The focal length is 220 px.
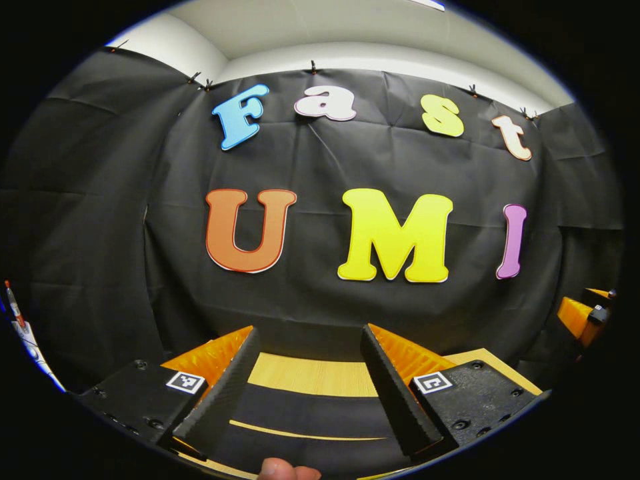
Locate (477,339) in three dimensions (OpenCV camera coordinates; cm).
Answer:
(62.5, 44.0, 58.0)

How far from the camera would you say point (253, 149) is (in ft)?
2.383

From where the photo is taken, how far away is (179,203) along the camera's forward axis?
67.7cm

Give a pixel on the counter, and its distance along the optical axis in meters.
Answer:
(311, 374), 0.539 meters

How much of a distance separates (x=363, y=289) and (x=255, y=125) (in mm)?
833

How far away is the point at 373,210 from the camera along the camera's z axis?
65.4 cm

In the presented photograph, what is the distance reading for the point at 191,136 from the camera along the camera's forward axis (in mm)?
712

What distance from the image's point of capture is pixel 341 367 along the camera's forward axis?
1.919 ft

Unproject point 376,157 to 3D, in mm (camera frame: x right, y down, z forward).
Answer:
(203, -339, 696)

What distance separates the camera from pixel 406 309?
0.608m

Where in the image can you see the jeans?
(307, 413)

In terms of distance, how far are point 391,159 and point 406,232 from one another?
31.0 centimetres

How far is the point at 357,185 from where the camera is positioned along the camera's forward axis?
0.683m

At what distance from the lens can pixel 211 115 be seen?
75.4 cm

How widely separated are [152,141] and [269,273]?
32.39 inches

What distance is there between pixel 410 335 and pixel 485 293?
33.5cm

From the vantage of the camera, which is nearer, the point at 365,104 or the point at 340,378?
the point at 340,378

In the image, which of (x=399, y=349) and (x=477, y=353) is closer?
(x=399, y=349)
